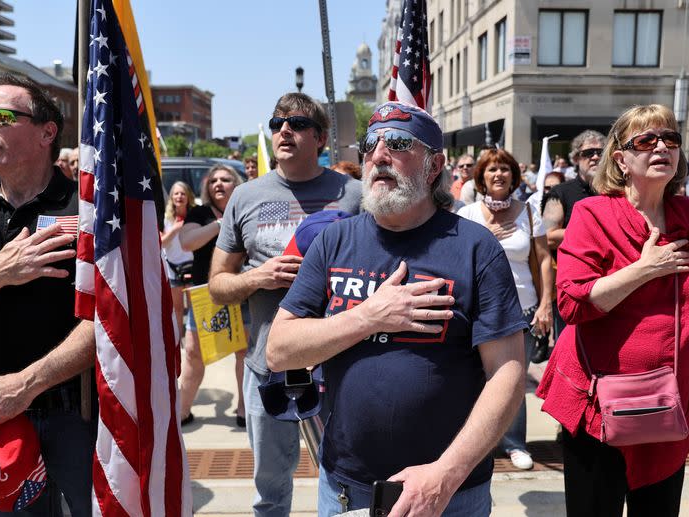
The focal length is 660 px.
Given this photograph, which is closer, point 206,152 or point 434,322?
point 434,322

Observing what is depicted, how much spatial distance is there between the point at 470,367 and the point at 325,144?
183 cm

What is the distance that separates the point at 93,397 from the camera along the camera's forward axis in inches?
104

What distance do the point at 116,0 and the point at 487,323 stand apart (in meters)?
1.98

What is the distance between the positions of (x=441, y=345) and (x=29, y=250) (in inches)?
59.8

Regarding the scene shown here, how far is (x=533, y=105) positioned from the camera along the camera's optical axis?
1058 inches

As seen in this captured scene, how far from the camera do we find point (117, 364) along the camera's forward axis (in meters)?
2.46

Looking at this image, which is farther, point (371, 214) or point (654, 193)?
point (654, 193)

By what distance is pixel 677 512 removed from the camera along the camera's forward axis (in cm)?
268

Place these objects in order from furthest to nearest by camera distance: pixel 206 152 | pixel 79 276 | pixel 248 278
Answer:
pixel 206 152, pixel 248 278, pixel 79 276

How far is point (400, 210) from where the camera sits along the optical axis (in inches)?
82.4

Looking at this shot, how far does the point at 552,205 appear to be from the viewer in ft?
16.4

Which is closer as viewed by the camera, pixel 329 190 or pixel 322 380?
pixel 322 380

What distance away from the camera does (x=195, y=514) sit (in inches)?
157

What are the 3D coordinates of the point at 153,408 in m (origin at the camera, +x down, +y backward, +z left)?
(0.59, -2.58, 0.75)

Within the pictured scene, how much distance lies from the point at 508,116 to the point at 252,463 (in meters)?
24.9

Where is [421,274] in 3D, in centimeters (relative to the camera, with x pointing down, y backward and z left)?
(5, -204, -24)

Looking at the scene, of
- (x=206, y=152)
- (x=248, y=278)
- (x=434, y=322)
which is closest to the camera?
(x=434, y=322)

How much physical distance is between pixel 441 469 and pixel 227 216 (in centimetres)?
195

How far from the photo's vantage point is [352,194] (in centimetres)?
338

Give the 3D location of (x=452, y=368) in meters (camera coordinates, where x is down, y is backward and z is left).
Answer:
(0.34, -2.04, -0.34)

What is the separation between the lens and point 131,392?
2.50m

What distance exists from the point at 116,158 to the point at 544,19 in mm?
26976
